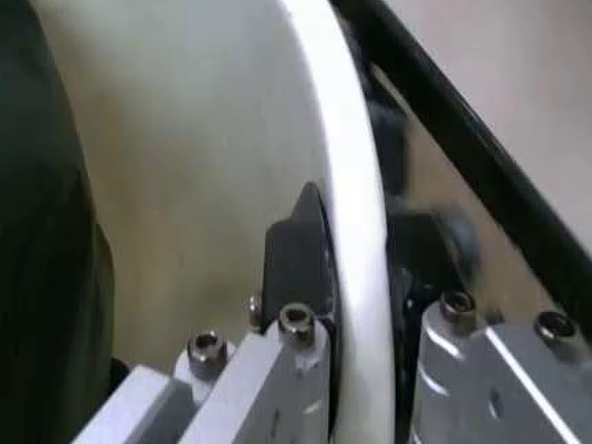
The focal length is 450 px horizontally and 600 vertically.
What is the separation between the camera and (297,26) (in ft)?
0.401

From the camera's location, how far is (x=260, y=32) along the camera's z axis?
5.43 inches

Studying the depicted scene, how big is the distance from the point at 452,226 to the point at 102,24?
30.4 cm

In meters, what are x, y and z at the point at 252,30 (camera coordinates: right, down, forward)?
(-0.014, -0.046, 0.142)

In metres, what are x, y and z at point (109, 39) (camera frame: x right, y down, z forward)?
(-0.076, -0.056, 0.178)

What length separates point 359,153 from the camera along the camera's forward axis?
0.114 metres

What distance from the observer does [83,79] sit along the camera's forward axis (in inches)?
7.54

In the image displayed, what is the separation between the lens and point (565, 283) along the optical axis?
35.7 cm

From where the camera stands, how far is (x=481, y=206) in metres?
0.391

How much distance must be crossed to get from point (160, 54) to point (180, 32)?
0.016 meters

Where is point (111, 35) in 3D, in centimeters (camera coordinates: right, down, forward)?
(-7.4, -5.6, 17.7)

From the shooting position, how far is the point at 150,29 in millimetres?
170

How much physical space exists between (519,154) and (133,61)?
0.296m

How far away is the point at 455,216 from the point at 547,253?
74 mm

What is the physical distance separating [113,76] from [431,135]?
0.992 ft

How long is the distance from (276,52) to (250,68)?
0.019 meters

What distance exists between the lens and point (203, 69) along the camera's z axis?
0.556ft

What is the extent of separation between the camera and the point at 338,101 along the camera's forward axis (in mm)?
117
